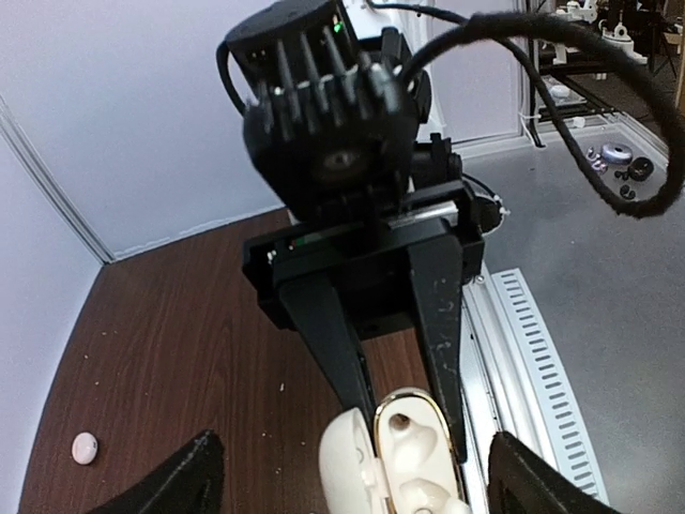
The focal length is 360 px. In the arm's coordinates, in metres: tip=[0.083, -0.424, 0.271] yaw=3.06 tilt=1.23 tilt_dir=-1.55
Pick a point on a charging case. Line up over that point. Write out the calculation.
Charging case: pixel (408, 477)
Spot straight below the gripper: (356, 454)
Offset right in the picture ≈ 0.012 m
Offset up in the picture ≈ -0.004 m
Picture right, in the arm's axes = (cos(yaw), sin(yaw)) = (cos(3.06), sin(3.06)) = (-0.997, 0.082)
Picture up, in the arm's axes = (-sin(yaw), cos(yaw)) = (-0.082, -0.997)
Move = offset right × picture right + offset up × picture up = 0.012 × (-0.997, 0.082) + (-0.004) × (-0.082, -0.997) = (-0.012, 0.005) m
Target = tip + move = (0.083, -0.424) + (-0.012, 0.005) = (0.071, -0.419) m
Distance to move = √((-0.012)² + 0.005²) = 0.013 m
Lined up before moving (within 0.02 m)? 0.013 < 0.02, so yes
